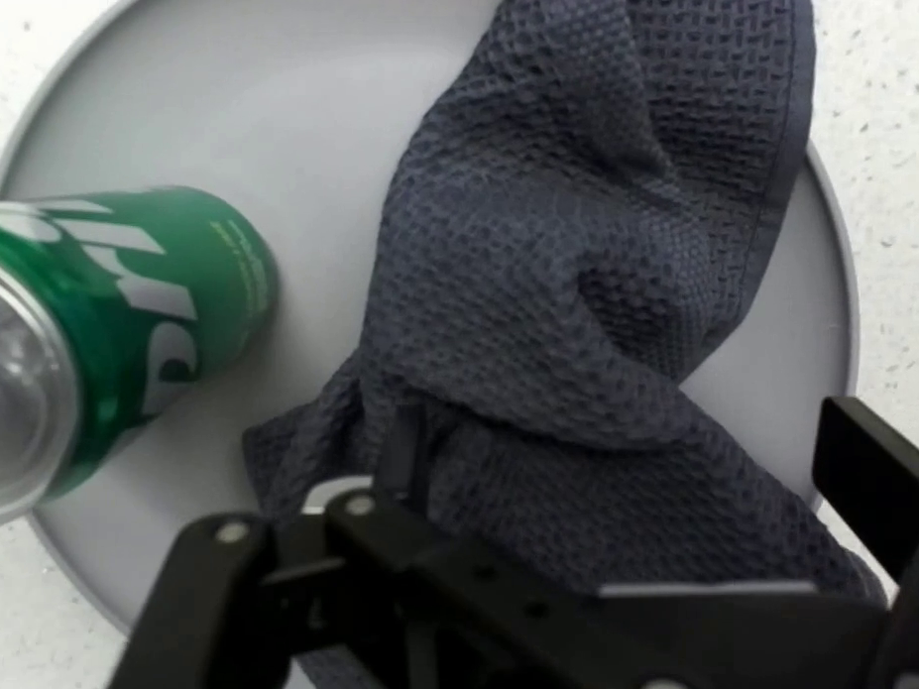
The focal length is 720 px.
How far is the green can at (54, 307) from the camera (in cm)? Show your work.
Actual size ~ 5.7 cm
Opposite edges: (46, 200), (70, 490)
Size in the image = sqrt((70 - 46)**2 + (490 - 200)**2) = 291 px
Distance from the camera = focal length * actual size / size in the image = 720 * 5.7 / 291 = 14.1 cm
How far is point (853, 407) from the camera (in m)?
0.148
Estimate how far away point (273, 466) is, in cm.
22.7
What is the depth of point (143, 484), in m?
0.242
